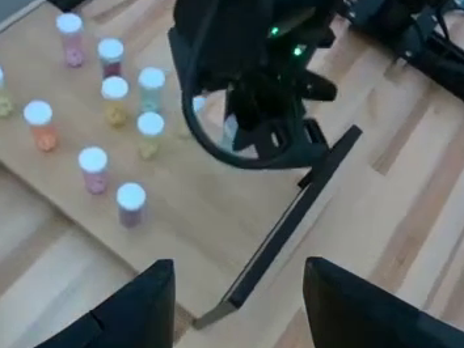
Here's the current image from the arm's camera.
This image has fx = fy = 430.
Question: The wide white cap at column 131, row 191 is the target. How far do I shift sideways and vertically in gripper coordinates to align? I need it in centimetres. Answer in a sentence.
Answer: The in-plane displacement from the gripper axis to the wide white cap at column 131, row 191 amounts to 7.6 cm left and 7.0 cm down.

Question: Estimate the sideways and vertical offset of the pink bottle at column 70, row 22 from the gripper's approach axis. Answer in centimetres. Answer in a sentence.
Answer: The sideways and vertical offset from the gripper's axis to the pink bottle at column 70, row 22 is 15.4 cm left and 8.4 cm up.

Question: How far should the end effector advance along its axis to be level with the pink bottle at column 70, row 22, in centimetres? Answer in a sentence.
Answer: Projected onto the approach axis, the distance from the fingertips to the pink bottle at column 70, row 22 comes to 40.2 cm.

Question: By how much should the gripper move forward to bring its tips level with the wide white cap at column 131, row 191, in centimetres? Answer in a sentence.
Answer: In the pointing direction, the distance still to close between the jaws and the wide white cap at column 131, row 191 is 28.4 cm.

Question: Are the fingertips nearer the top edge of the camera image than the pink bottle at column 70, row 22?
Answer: No.

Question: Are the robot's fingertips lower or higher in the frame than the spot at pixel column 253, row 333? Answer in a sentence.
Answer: The robot's fingertips are higher in the frame.

